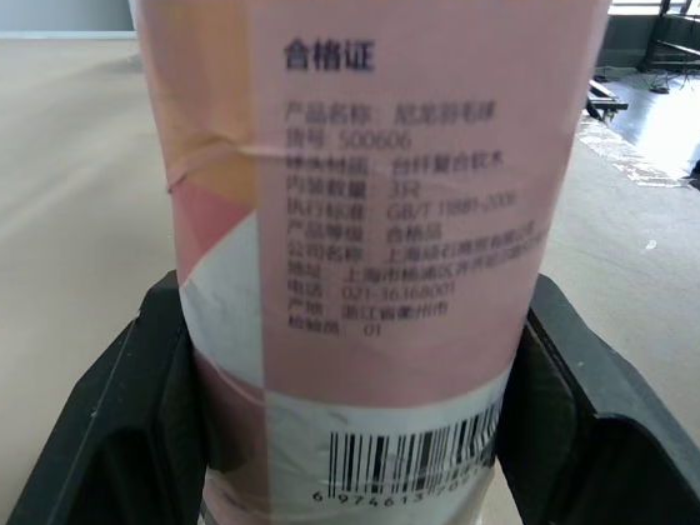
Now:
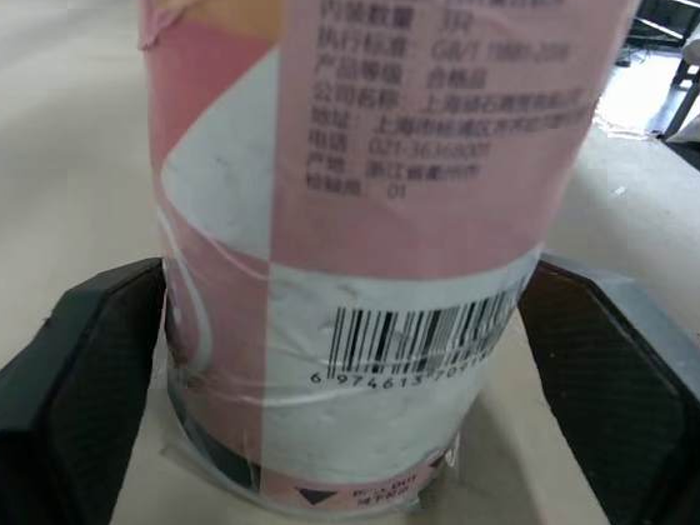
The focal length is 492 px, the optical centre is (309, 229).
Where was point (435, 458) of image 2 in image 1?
out of view
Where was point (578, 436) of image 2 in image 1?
on the gripper
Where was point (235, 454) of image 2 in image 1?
out of view
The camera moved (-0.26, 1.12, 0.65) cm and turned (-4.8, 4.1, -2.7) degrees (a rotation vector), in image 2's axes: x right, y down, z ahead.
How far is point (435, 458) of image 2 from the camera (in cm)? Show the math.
Same point in image 1: out of view, so can't triangulate
Estimated depth ≈ 8.2 cm
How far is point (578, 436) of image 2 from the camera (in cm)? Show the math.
Same point in image 1: it moves with the camera, so can't triangulate
Estimated depth ≈ 7.5 cm
